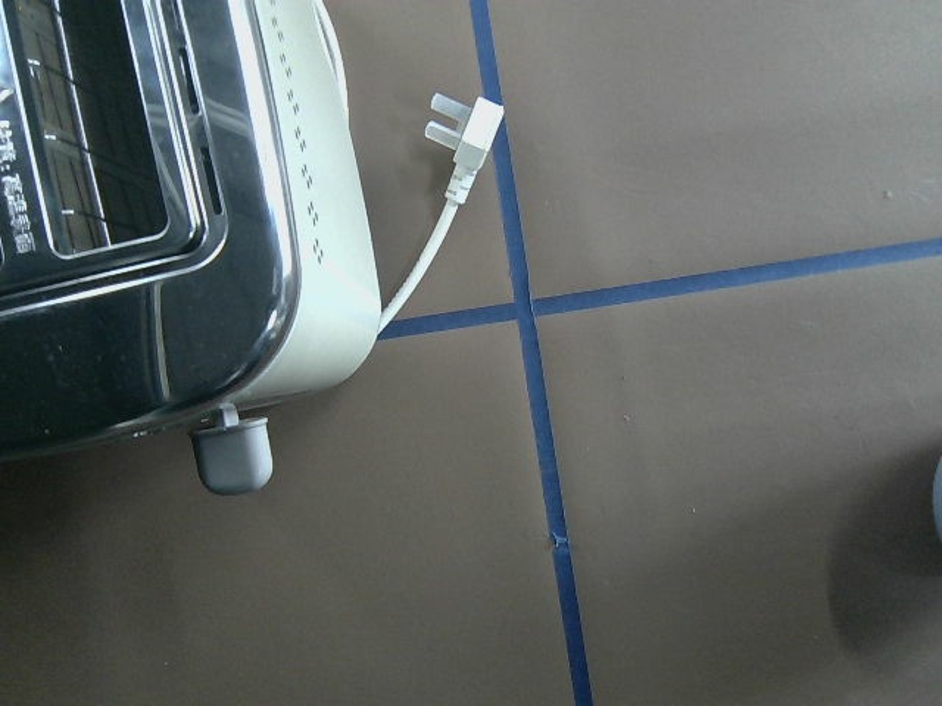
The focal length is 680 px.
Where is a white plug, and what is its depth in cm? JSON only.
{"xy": [473, 136], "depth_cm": 35.5}
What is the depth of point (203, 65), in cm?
20.7
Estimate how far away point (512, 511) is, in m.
0.39
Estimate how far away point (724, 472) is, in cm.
38.2
